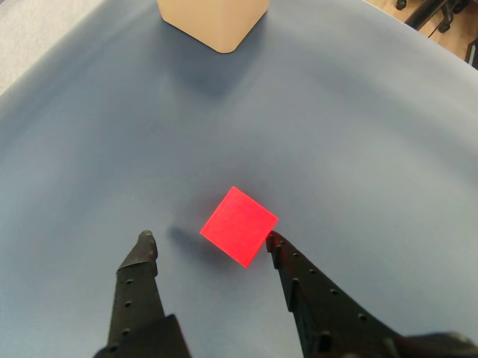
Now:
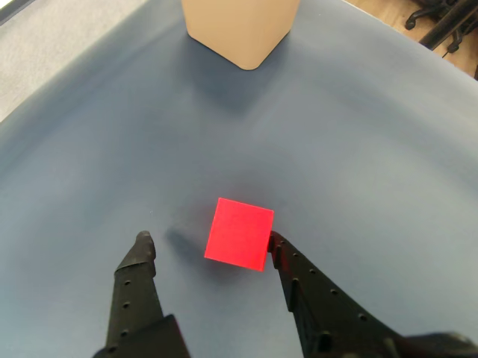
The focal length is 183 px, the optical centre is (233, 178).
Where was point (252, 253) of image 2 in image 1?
moved
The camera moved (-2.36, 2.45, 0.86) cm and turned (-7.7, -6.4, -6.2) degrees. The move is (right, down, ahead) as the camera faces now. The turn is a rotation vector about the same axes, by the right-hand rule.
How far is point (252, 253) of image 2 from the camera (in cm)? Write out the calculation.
Match in image 1: it moved, so can't triangulate
Depth: about 11.1 cm
